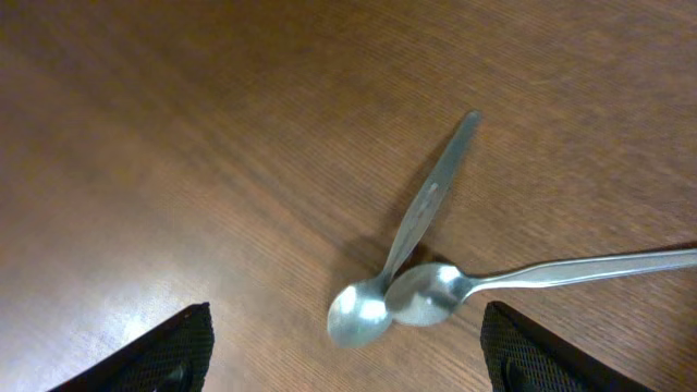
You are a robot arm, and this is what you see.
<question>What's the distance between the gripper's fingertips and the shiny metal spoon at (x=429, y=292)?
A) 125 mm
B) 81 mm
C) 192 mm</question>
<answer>B) 81 mm</answer>
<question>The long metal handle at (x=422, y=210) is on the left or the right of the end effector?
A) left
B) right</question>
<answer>B) right</answer>
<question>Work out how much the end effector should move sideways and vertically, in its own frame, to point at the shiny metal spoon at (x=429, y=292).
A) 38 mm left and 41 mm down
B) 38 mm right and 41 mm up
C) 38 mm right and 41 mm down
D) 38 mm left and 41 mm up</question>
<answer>C) 38 mm right and 41 mm down</answer>
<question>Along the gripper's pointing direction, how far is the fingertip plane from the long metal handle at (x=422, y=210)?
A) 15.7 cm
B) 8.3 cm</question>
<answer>B) 8.3 cm</answer>
